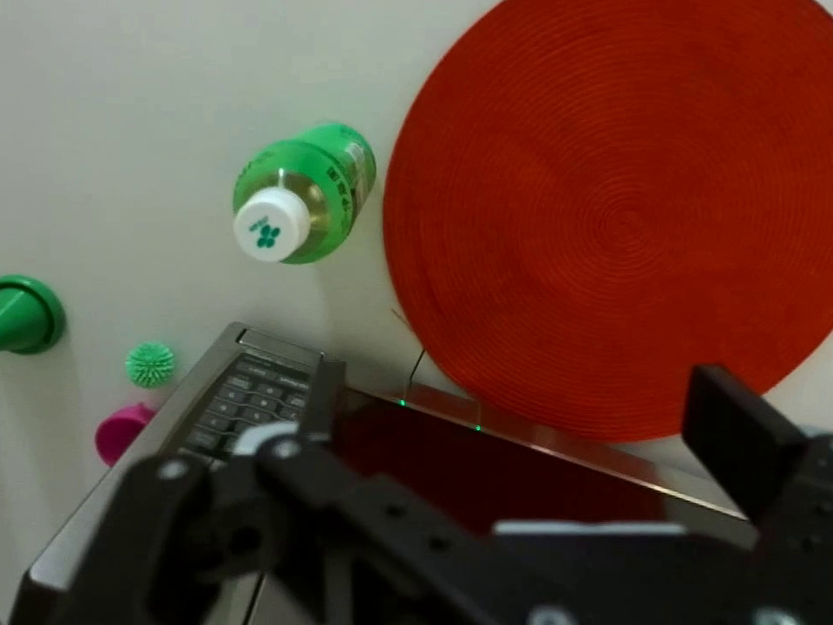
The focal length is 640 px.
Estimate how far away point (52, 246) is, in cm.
50.6
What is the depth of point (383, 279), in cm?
50.6
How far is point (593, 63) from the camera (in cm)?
44.4
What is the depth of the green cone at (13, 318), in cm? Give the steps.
Real size ≈ 6.2 cm
Opposite edges: (13, 353), (15, 275)
Apparent size = sqrt((15 - 13)^2 + (353 - 275)^2) = 78 px
Distance from the camera = focal length * real size / apparent size = 640 * 6.2 / 78 = 50.9 cm
